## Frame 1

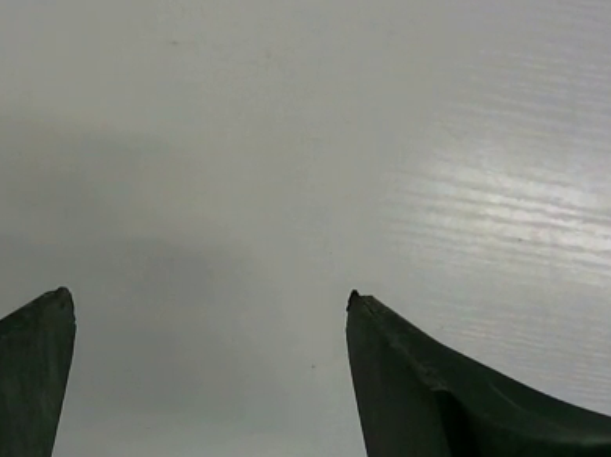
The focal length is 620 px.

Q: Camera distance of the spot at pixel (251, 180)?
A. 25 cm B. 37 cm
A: A. 25 cm
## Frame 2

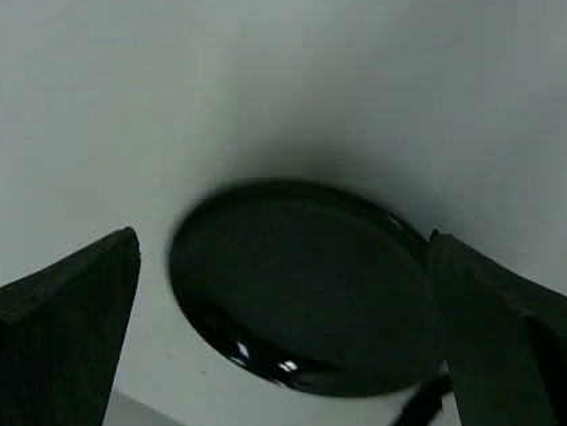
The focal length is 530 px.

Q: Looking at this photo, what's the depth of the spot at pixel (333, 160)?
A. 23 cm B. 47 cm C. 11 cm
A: A. 23 cm
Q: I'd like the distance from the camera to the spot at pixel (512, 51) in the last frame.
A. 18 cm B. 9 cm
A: A. 18 cm
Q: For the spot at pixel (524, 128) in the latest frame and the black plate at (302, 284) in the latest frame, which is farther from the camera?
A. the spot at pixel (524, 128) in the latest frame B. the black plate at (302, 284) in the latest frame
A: B. the black plate at (302, 284) in the latest frame
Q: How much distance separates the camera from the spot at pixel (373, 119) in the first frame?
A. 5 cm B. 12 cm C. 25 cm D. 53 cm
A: C. 25 cm
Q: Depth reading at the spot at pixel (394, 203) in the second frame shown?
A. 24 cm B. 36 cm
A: A. 24 cm
